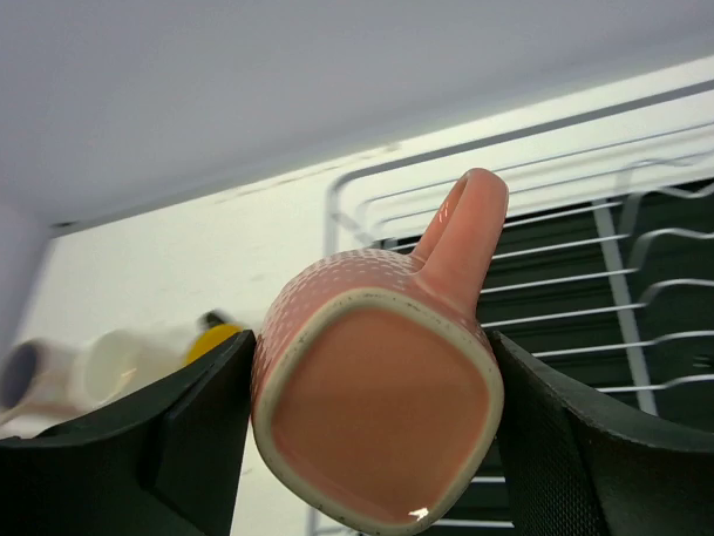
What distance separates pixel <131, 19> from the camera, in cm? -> 47.7cm.
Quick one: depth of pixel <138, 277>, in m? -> 0.664m.
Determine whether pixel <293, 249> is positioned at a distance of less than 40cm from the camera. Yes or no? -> No.
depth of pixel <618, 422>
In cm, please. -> 7.1cm.
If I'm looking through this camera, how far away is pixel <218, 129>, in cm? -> 61.2cm.
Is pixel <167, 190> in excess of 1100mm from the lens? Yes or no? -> No.
